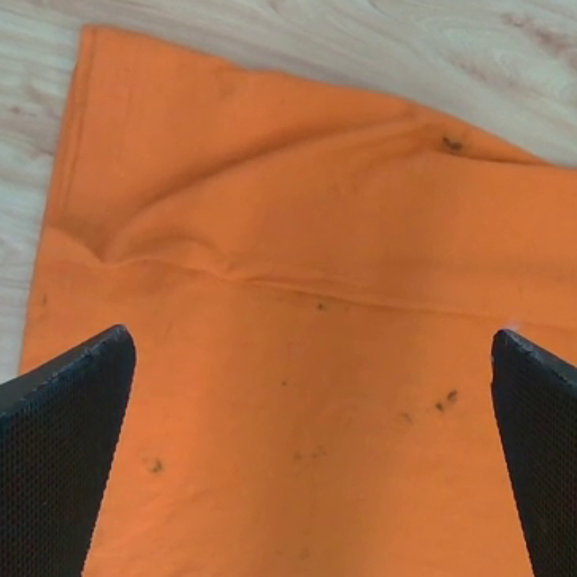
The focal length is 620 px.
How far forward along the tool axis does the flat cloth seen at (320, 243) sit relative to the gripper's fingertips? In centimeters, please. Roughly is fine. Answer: The flat cloth seen at (320, 243): 15 centimeters.
